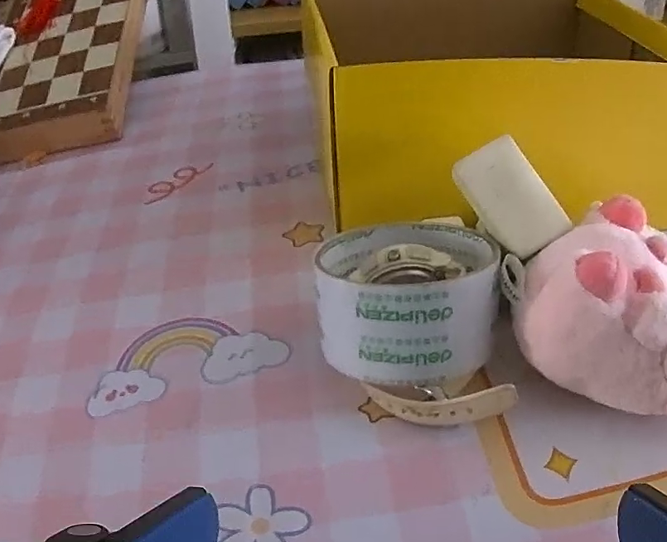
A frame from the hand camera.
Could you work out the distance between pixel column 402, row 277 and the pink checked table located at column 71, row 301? Around 20.2 centimetres.
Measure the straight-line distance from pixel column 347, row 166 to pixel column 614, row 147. I get 15.2 centimetres.
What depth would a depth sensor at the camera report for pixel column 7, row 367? Somewhere near 30.9 centimetres.
